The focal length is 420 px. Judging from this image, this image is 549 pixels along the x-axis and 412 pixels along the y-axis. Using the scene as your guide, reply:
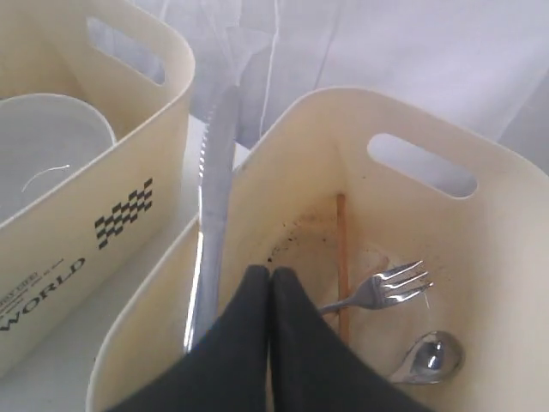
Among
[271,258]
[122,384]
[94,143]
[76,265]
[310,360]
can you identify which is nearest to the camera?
[310,360]

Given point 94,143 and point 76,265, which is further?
point 94,143

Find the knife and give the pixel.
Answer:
[220,172]

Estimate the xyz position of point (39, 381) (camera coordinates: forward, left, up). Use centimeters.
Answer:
(27.5, 15.1, -12.5)

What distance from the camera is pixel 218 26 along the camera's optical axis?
43.6cm

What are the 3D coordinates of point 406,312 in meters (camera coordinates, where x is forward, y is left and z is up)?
(0.345, -0.108, -0.101)

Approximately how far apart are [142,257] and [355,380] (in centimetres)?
30.1

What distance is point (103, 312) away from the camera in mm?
307

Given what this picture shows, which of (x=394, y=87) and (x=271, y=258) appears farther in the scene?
(x=394, y=87)

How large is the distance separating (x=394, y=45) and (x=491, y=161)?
0.13 m

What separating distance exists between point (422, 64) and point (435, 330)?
0.21 metres

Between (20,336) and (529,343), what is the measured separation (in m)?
0.29

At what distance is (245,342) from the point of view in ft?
0.24

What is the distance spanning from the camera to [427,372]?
30.4cm

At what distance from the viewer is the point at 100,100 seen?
15.01 inches

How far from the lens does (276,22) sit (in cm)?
39.2

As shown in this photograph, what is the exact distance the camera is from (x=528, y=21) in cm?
27.7

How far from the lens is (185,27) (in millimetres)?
464
